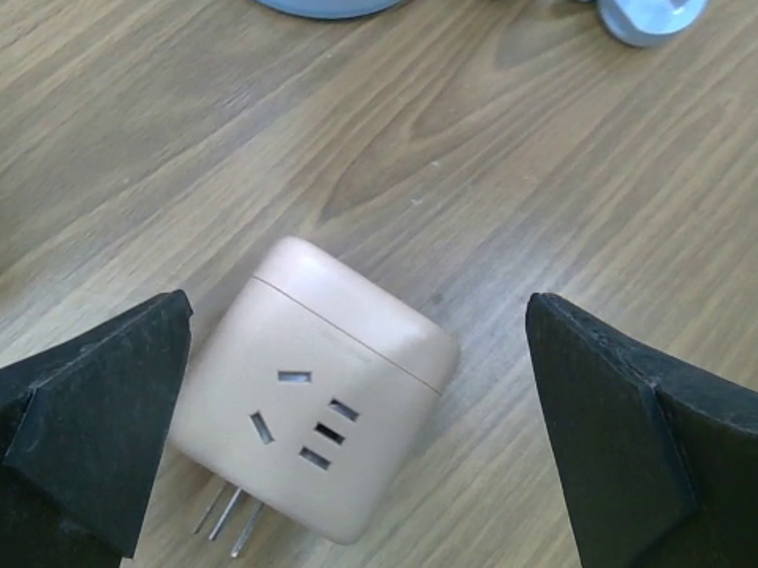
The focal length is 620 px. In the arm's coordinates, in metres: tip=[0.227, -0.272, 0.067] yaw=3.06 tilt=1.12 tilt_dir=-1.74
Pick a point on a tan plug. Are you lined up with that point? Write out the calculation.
Tan plug: at (317, 383)
Going straight down, the gripper lands at: (357, 306)
Error right in the image ~ -0.010 m
Error up in the image ~ -0.018 m
Image right, in the arm's axes = (cos(yaw), sin(yaw)) = (cos(3.06), sin(3.06)) = (-0.997, 0.082)
Image up, in the arm's axes = (-sin(yaw), cos(yaw)) = (-0.082, -0.997)
Move = error right * image right + error up * image up = -0.010 * (-0.997, 0.082) + (-0.018) * (-0.082, -0.997) = (0.011, 0.017) m
Target = tip + move = (0.227, -0.272) + (0.011, 0.017) = (0.238, -0.255) m
Length of the move = sqrt(0.011**2 + 0.017**2) = 0.02025 m
Lined up (within 0.02 m)? 0.02025 >= 0.02, so no
